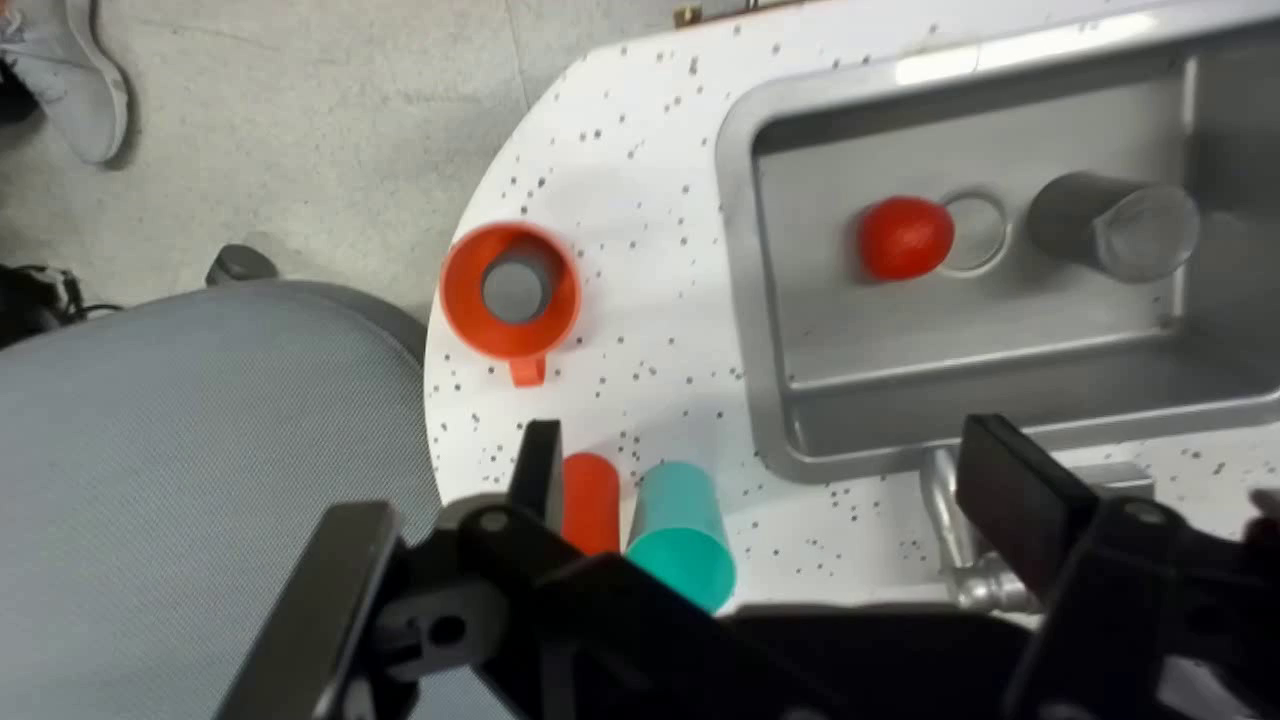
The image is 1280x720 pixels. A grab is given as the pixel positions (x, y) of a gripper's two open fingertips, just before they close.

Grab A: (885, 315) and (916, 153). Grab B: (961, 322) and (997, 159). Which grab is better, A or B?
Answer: A

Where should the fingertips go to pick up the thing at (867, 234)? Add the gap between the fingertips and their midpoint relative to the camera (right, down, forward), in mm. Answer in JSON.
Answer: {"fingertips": [[863, 293], [939, 178]], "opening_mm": 64, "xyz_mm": [129, -61, 363]}

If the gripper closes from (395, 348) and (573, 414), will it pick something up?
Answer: No

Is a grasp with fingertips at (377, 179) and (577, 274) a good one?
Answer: No

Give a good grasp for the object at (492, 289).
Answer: [[449, 218], [578, 359]]

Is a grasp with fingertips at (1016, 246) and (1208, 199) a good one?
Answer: Yes

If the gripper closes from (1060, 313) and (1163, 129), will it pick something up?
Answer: Yes

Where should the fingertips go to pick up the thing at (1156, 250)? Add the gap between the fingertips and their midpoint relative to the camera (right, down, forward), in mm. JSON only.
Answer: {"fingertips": [[1078, 292], [1140, 154]], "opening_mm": 64, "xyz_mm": [213, -61, 332]}

